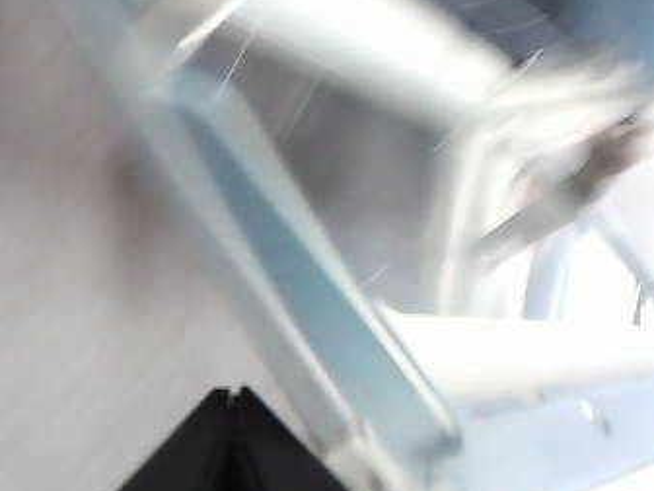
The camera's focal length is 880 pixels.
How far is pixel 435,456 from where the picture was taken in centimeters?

18.6 cm.

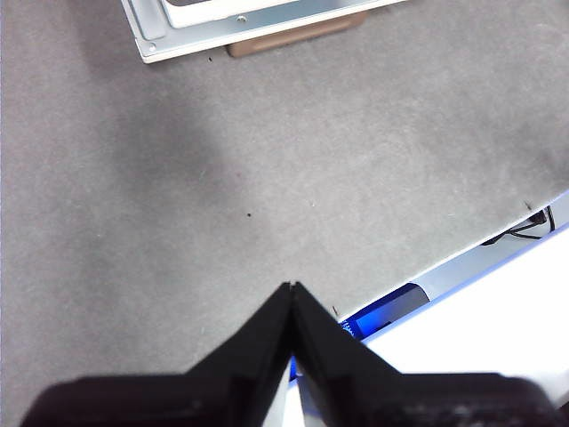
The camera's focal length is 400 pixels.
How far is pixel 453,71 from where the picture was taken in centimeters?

41.0 cm.

